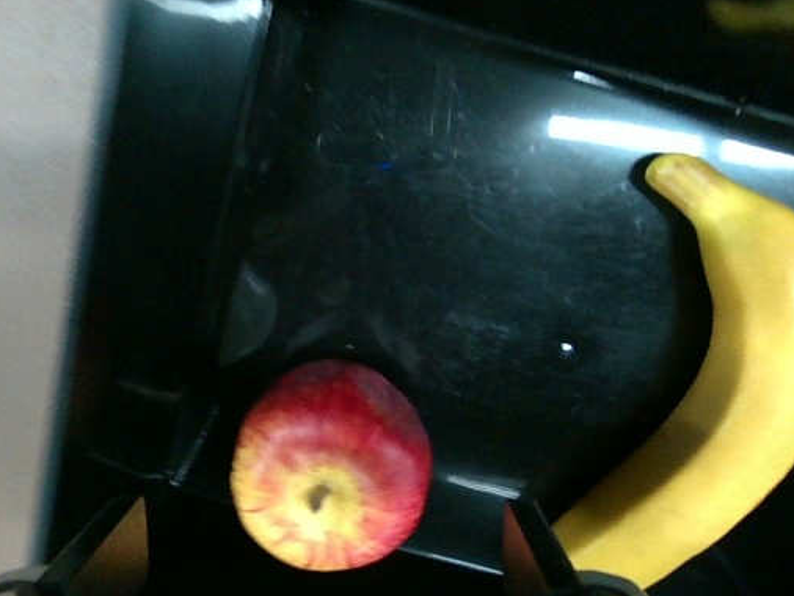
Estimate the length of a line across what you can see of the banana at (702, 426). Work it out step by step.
Real size ≈ 14.7 cm
Opposite edges: (664, 576), (762, 197)
Size in pixels = √((762 - 664)² + (576 - 197)²) = 391 px
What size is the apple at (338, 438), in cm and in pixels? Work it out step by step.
Real size ≈ 7.3 cm
Opposite edges: (306, 569), (358, 363)
Size in pixels = √((358 - 306)² + (569 - 363)²) = 212 px
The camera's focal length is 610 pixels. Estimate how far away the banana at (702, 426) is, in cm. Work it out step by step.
Distance = focal length · real size / size in pixels = 610 · 14.7 / 391 = 22.9 cm
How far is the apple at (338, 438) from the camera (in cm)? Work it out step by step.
Distance = focal length · real size / size in pixels = 610 · 7.3 / 212 = 21.0 cm
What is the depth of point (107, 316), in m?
0.169
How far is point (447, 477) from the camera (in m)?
0.268
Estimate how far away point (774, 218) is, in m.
0.208
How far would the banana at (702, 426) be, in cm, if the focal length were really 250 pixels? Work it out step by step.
Distance = focal length · real size / size in pixels = 250 · 14.7 / 391 = 9.4 cm
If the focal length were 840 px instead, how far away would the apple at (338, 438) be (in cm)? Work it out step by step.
Distance = focal length · real size / size in pixels = 840 · 7.3 / 212 = 28.9 cm
